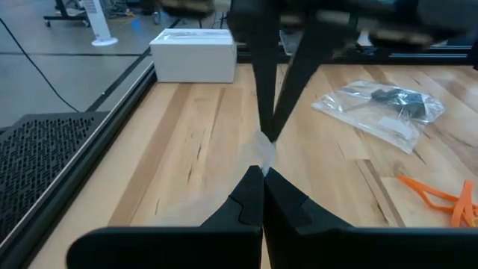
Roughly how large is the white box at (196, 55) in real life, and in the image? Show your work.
Real size ≈ 16.1 cm
Edges: (152, 54), (236, 56)
Size in the image = sqrt((236 - 152)^2 + (56 - 54)^2) = 84 px
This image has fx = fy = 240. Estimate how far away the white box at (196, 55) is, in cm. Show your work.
Depth = focal length * real size / size in the image = 240 * 16.1 / 84 = 46.0 cm
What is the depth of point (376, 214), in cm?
25.5
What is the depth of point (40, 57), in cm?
267.8
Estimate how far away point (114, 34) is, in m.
3.315
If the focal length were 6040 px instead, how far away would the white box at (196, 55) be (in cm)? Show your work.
Depth = focal length * real size / size in the image = 6040 * 16.1 / 84 = 1157.7 cm
